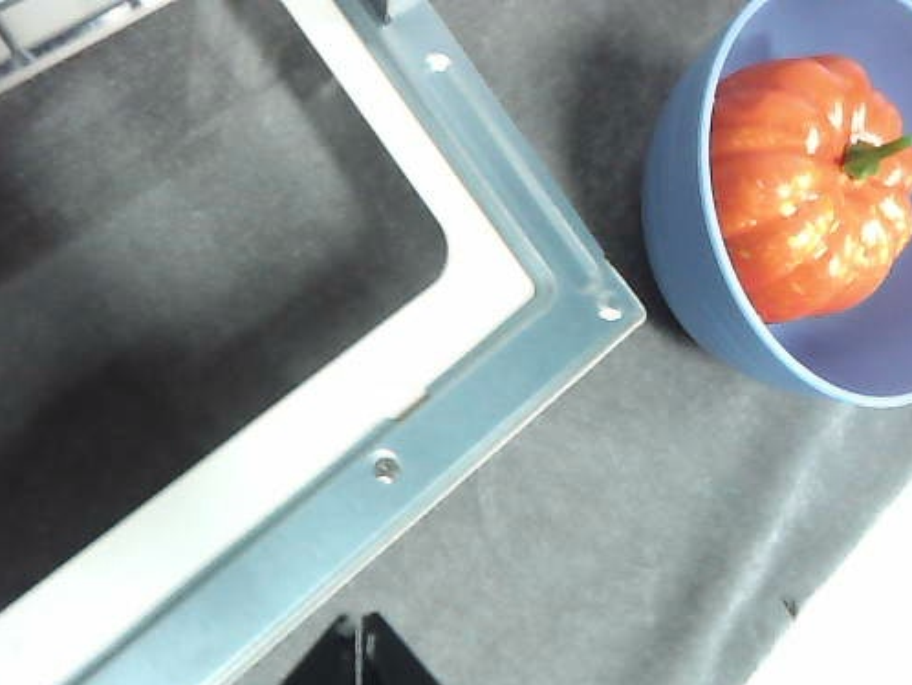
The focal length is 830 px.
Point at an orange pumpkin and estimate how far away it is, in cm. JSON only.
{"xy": [815, 165], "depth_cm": 24.6}
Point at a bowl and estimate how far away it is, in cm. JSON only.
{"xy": [865, 356], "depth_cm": 28.8}
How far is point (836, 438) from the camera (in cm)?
32.9
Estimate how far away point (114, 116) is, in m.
0.229
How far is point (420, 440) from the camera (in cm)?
20.9
